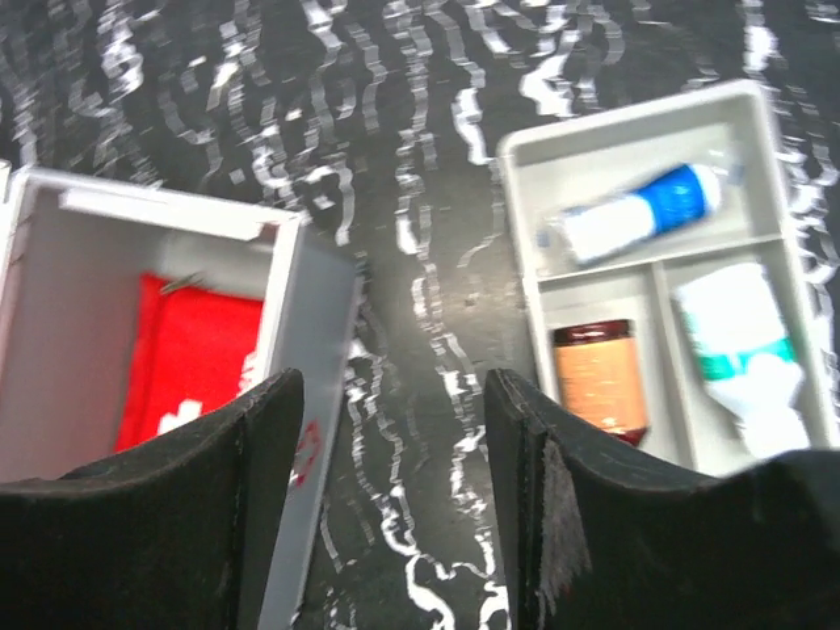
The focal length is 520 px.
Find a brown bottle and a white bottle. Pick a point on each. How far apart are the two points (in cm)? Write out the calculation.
Brown bottle: at (596, 355), depth ≈ 27.5 cm
White bottle: at (751, 370), depth ≈ 26.0 cm
Difference in the image plane ≈ 7.5 cm
Depth difference = 27.5 - 26.0 = 1.5 cm
Straight-line distance = sqrt(difference in the image plane^2 + depth difference^2) = sqrt(7.5^2 + 1.5^2) = 7.6 cm
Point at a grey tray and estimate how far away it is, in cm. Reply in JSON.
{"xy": [561, 164], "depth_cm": 32.5}
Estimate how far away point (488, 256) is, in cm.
33.1
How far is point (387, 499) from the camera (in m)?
0.336
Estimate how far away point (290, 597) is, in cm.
33.4
